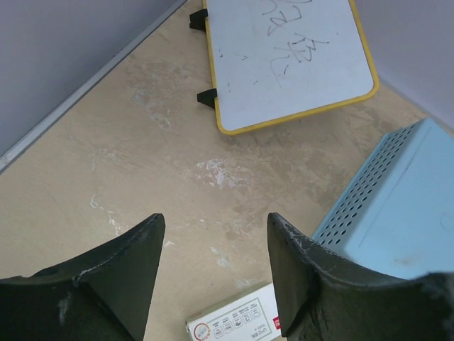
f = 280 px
From the wrist camera, does the small box @ (246, 316) show up left or right of the gripper? right
The blue basket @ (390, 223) sideways from the fingers: how far? 20.6 centimetres to the right
Compute the depth of the blue basket in camera coordinates. ~33.7 centimetres
Distance the end effector must still advance to draw level with the small box @ (246, 316)? ~0.8 centimetres
